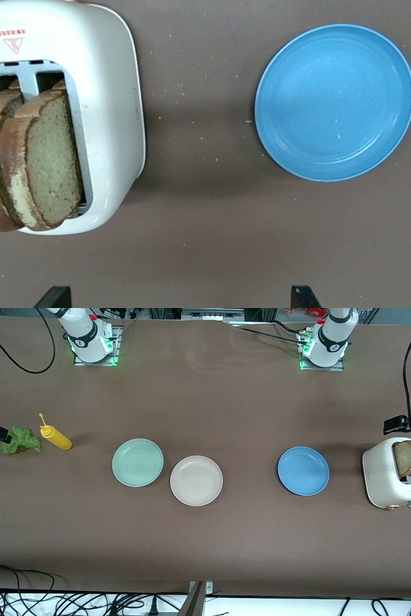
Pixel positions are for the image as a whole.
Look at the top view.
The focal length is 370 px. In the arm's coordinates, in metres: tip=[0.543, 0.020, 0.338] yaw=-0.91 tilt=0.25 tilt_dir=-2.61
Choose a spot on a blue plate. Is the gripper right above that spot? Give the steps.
Blue plate: at (334, 101)
Going straight down, the gripper lands at: (206, 114)
Offset right in the image ≈ 0.165 m
Offset up in the image ≈ 0.017 m
Image right, in the arm's axes = (cos(yaw), sin(yaw)) = (cos(-0.91), sin(-0.91)) = (0.614, -0.790)
Image up, in the arm's axes = (-sin(yaw), cos(yaw)) = (0.790, 0.614)
Move = offset right · image right + offset up · image up = 0.165 · (0.614, -0.790) + 0.017 · (0.790, 0.614) = (0.115, -0.120) m
Goal = tip + move = (0.543, 0.020) + (0.115, -0.120) = (0.658, -0.100) m
Length of the move = √(0.115² + (-0.120)²) = 0.166 m
Lined up (within 0.02 m)? 0.166 ≥ 0.02, so no
